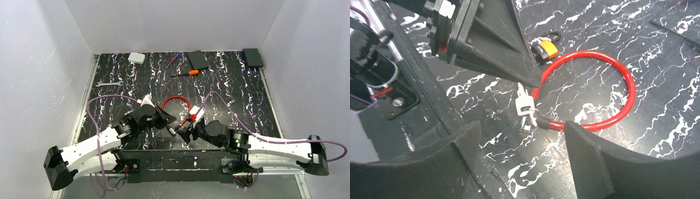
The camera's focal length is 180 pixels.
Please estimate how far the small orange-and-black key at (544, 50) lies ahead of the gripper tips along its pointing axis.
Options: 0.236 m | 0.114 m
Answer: 0.236 m
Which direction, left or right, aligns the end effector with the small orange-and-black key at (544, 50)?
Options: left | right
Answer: right
